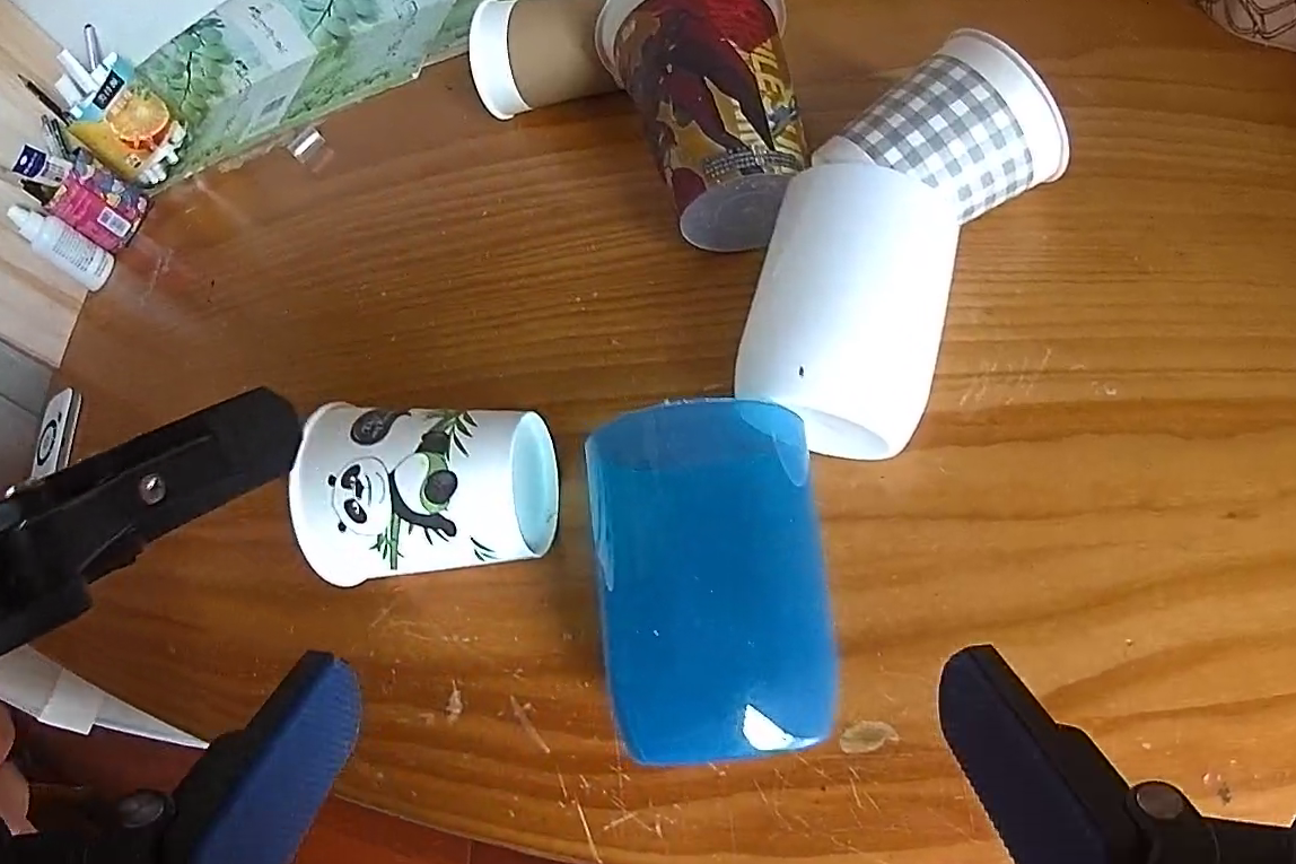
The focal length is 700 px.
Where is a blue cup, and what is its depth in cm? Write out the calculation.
Position in the image: (712, 594)
Opposite edges: (684, 402), (735, 758)
Size in the image = √((735 - 684)² + (758 - 402)²) = 360 px
Real size ≈ 9.9 cm
Distance from the camera = focal length · real size / size in the image = 700 · 9.9 / 360 = 19.2 cm
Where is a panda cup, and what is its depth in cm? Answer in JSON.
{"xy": [393, 492], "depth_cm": 22.5}
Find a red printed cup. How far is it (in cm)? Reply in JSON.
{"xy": [688, 34], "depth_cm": 24.1}
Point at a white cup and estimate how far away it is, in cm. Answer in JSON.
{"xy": [851, 299], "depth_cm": 20.3}
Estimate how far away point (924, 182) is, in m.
0.213
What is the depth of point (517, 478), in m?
0.229
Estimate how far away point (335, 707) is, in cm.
9.8
